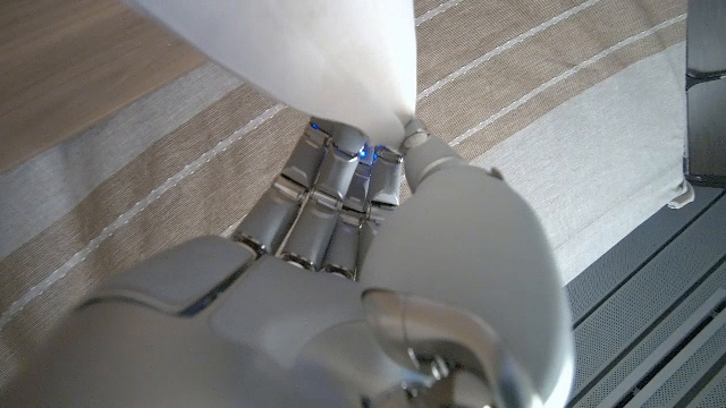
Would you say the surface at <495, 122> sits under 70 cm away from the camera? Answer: Yes
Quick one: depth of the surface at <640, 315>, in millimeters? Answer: Around 900 mm
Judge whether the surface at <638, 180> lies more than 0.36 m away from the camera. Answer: Yes
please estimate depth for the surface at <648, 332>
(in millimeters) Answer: Around 916 mm
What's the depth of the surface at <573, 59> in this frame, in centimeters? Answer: Around 56.9 cm
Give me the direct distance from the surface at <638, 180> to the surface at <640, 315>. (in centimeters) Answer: Around 51.1 cm
